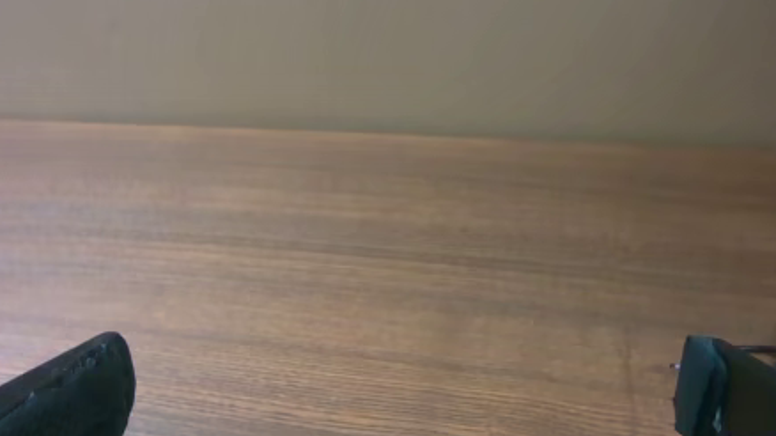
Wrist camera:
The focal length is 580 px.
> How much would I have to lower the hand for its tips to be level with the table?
18.9 centimetres.
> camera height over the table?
26.1 centimetres.
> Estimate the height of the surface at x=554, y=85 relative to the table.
5.8 centimetres.
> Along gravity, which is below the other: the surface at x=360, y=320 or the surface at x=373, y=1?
The surface at x=360, y=320.
